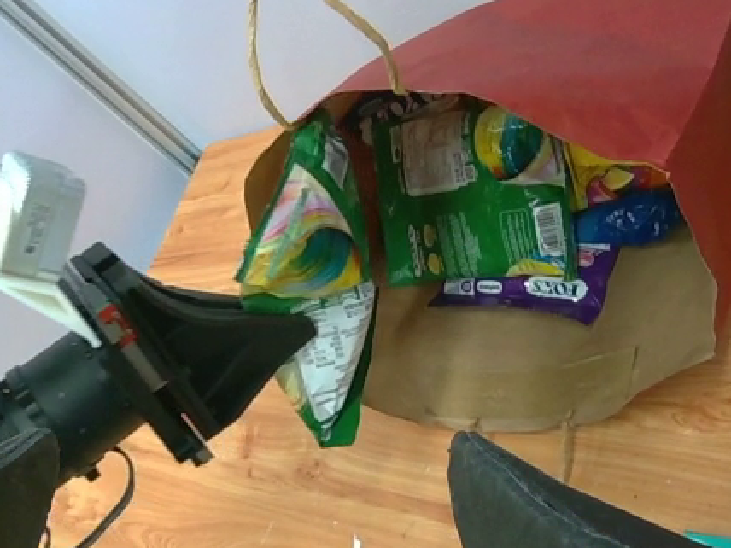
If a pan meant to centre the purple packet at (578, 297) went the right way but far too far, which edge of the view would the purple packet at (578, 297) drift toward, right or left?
left

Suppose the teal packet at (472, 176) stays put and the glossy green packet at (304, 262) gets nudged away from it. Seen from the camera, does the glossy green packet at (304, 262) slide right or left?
left

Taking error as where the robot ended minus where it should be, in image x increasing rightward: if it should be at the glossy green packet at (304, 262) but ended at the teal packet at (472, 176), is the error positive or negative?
positive

